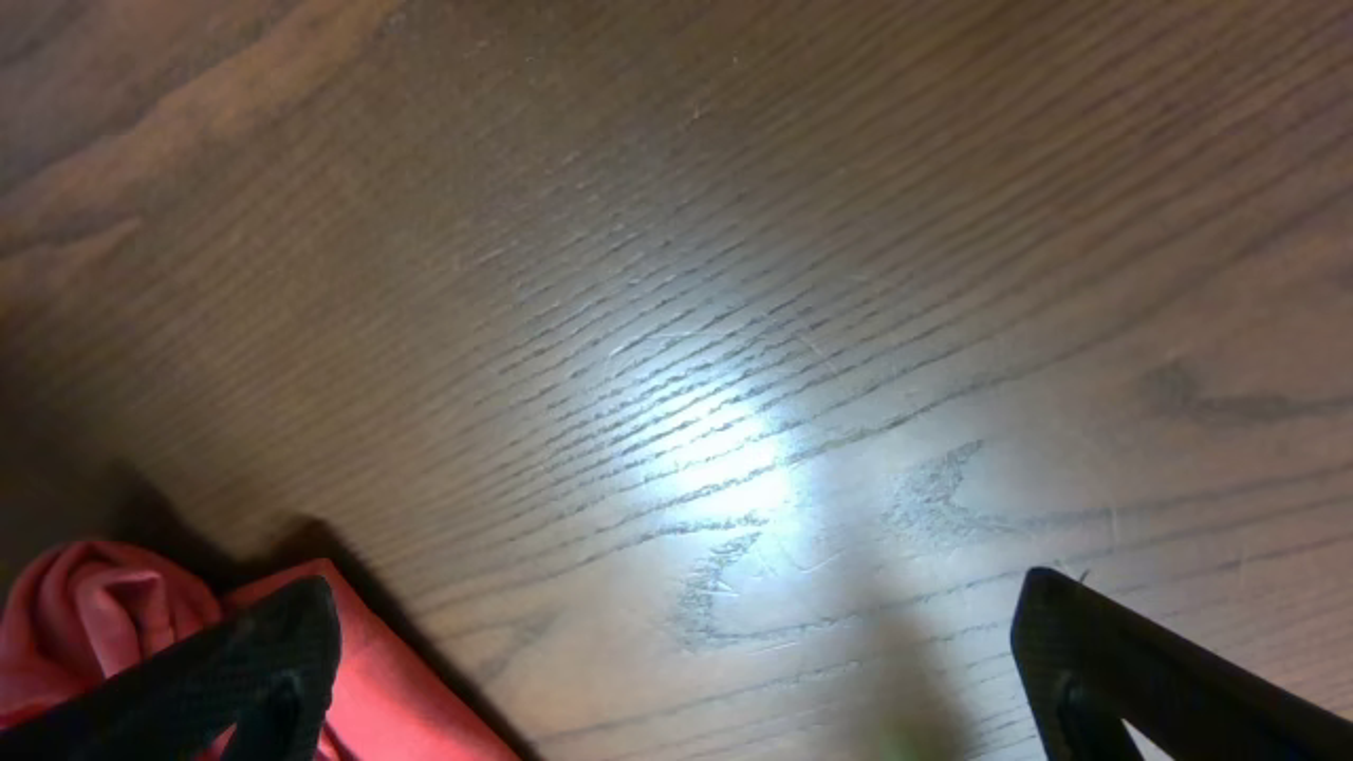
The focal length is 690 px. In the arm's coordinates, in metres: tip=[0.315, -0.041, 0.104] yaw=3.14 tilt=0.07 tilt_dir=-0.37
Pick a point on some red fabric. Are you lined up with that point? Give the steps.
Red fabric: pixel (106, 603)
Going straight down, the gripper lands at: (698, 339)
Error right in the image ≈ -0.197 m
Error up in the image ≈ -0.091 m
Image right, in the arm's axes = (cos(yaw), sin(yaw)) = (cos(3.14), sin(3.14)) = (-1.000, 0.002)
Image up, in the arm's axes = (-sin(yaw), cos(yaw)) = (-0.002, -1.000)
Move = error right · image right + error up · image up = -0.197 · (-1.000, 0.002) + (-0.091) · (-0.002, -1.000) = (0.197, 0.091) m
Goal = tip + move = (0.315, -0.041) + (0.197, 0.091) = (0.512, 0.050) m
Length of the move = √(0.197² + 0.091²) = 0.217 m
Lined up (within 0.02 m)? 0.217 ≥ 0.02, so no
